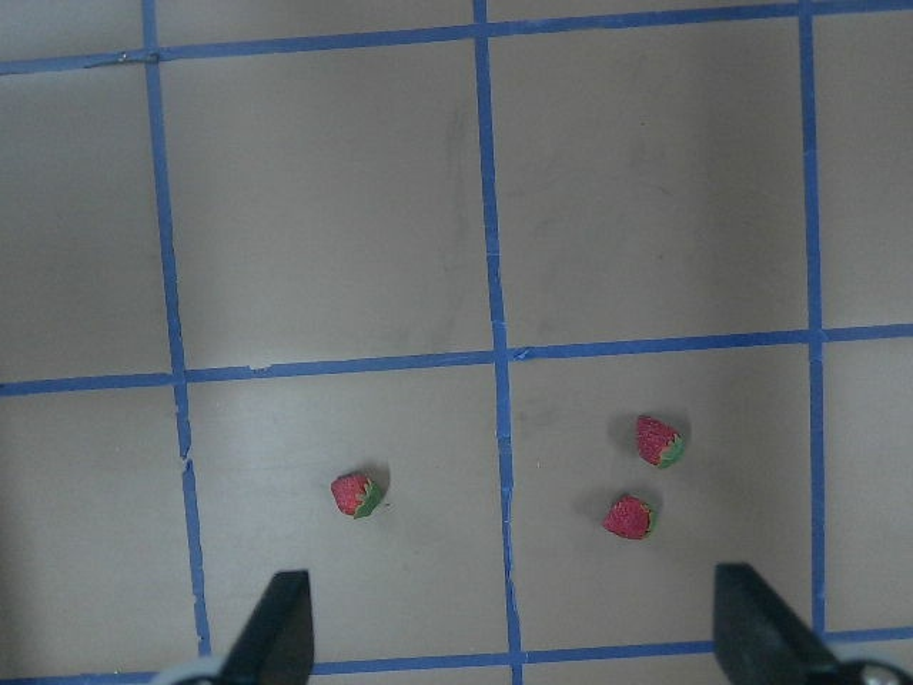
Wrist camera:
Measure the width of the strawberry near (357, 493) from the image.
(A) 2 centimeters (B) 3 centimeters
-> B
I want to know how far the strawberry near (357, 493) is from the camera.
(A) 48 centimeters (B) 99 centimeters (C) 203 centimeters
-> A
